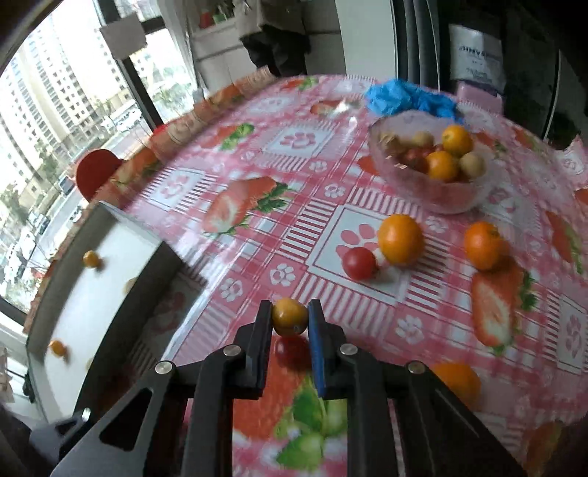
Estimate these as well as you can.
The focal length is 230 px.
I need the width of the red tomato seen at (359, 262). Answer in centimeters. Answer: 2.3 centimeters
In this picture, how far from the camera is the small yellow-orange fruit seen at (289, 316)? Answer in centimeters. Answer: Depth: 11.2 centimeters.
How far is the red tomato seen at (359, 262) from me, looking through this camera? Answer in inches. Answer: Roughly 5.6 inches.
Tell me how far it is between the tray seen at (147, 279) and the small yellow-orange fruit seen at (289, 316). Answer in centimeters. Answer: Somewhere around 12.7 centimeters.
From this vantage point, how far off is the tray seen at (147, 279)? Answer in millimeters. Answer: 160 millimeters.
